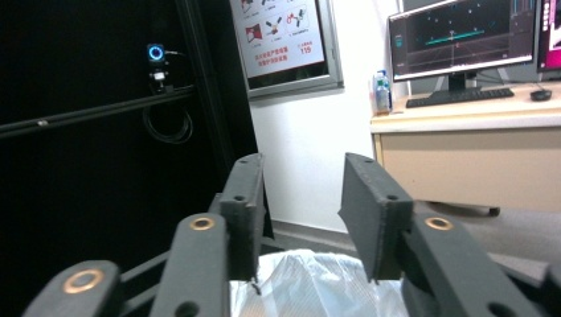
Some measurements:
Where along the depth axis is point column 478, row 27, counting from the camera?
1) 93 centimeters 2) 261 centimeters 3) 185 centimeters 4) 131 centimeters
4
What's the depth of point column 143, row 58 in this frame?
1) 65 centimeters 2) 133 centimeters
2
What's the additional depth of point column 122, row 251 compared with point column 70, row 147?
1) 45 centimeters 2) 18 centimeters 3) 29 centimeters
2
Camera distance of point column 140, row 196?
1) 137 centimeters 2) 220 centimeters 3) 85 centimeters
1
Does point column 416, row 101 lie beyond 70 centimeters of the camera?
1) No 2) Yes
2
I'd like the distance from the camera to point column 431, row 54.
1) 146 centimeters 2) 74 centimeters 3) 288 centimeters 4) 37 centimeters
1
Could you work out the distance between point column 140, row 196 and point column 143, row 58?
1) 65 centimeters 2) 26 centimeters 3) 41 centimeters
1
